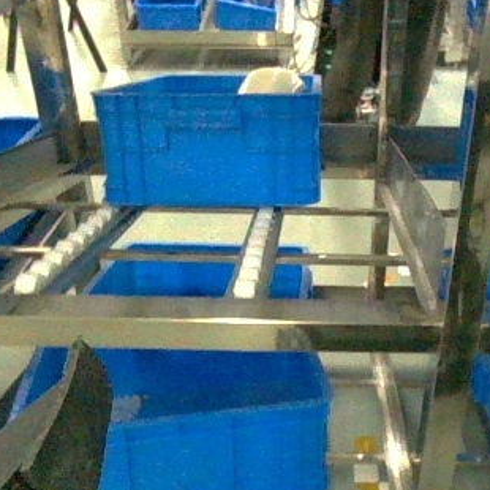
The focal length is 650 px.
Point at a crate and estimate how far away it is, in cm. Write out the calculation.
Pixel: (188, 143)
Edge pixels: (103, 141), (318, 141)
Apparent size = 318 − 103 = 215 px
Actual size ≈ 29.4 cm
Distance from the camera = focal length × actual size / apparent size = 650 × 29.4 / 215 = 88.9 cm
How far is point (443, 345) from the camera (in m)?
0.615
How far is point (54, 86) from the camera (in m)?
1.168
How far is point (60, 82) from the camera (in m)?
1.166
